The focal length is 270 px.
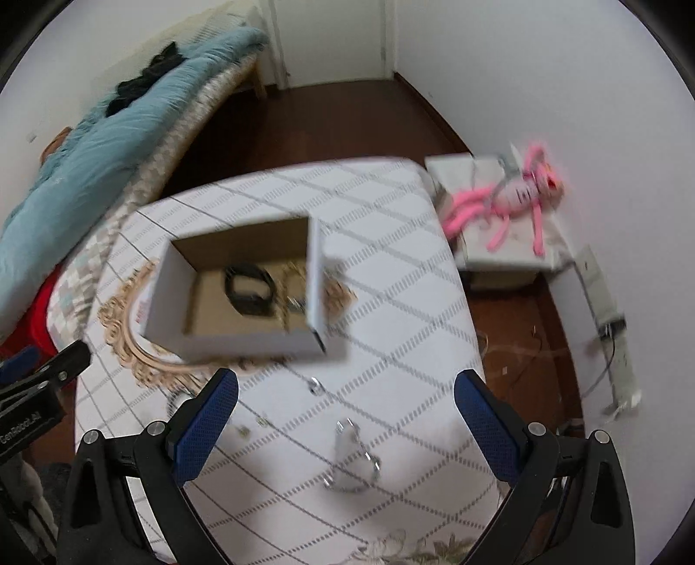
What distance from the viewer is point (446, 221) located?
2.003ft

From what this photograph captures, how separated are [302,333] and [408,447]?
13.9cm

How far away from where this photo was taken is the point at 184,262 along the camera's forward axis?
27.9 cm

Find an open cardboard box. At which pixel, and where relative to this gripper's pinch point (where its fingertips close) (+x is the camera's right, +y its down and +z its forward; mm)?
[237,339], offset (-89, -1, 74)

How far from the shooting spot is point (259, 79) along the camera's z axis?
1422 millimetres

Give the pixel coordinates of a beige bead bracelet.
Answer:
[291,282]

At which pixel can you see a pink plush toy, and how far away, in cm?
(516, 196), 57.0 cm

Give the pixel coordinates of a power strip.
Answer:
(617, 343)

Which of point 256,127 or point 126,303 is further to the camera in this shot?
point 256,127

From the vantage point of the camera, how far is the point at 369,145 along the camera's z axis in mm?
1121

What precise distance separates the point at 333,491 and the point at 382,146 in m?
1.285

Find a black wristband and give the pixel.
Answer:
(249,288)

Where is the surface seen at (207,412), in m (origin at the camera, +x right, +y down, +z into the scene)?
(-0.048, 0.040, 0.077)

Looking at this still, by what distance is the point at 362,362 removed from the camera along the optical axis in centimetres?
24.6

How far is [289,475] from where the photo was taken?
200mm

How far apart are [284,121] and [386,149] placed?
68.8cm

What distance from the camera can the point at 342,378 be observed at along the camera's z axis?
0.789 feet

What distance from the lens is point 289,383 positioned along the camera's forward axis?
0.241 meters

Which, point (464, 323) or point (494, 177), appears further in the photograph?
point (494, 177)

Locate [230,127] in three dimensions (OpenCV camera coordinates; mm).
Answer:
(-742, -1067, 1350)

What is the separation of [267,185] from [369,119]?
48.06 inches

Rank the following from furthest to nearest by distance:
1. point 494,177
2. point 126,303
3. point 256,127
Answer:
point 256,127 > point 494,177 > point 126,303
